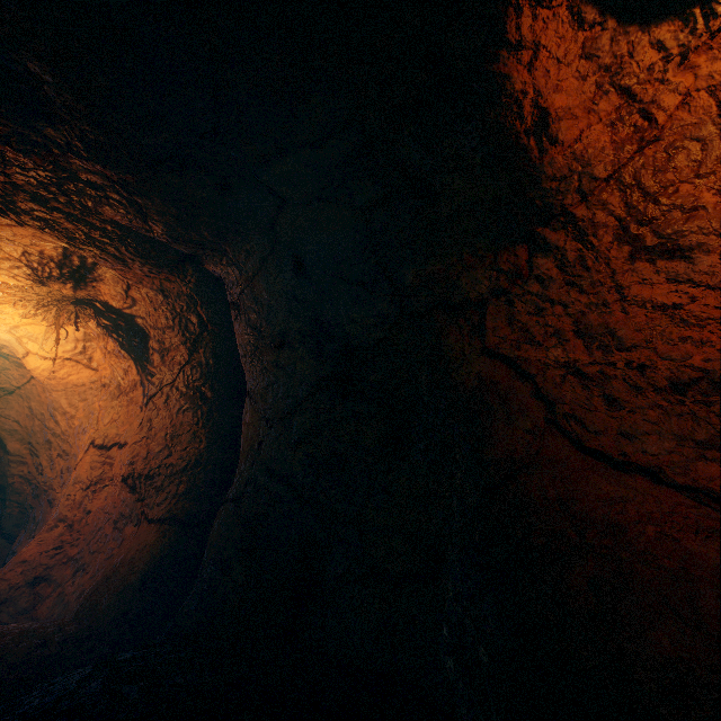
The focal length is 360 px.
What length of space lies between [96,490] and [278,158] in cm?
595

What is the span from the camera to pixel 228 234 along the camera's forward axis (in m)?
4.77

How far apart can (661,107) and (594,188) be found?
0.75 meters

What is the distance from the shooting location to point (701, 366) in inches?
103

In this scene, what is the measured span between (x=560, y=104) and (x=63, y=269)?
6.92 m

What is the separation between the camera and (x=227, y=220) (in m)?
4.55

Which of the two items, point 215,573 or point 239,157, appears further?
point 239,157

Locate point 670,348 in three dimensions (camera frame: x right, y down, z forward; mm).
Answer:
(2314, -88, 2688)

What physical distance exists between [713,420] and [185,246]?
224 inches

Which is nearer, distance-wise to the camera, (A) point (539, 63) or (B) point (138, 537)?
(A) point (539, 63)

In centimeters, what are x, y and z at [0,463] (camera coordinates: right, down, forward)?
(-829, 237, 830)

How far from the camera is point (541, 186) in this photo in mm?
3041

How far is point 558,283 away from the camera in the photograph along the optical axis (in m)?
3.03

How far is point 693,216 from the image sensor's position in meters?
2.70

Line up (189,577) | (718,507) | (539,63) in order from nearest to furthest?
(718,507) → (539,63) → (189,577)

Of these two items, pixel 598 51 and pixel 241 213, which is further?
pixel 241 213

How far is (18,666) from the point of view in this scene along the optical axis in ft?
10.1

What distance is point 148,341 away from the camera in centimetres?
611

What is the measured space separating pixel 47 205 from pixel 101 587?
4.44 m

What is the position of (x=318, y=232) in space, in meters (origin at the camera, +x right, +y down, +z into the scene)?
(-0.53, -1.59, 4.48)

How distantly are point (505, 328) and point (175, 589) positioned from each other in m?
4.56

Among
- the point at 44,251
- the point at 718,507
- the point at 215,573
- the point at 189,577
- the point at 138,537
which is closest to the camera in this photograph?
the point at 718,507

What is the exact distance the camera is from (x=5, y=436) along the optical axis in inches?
307
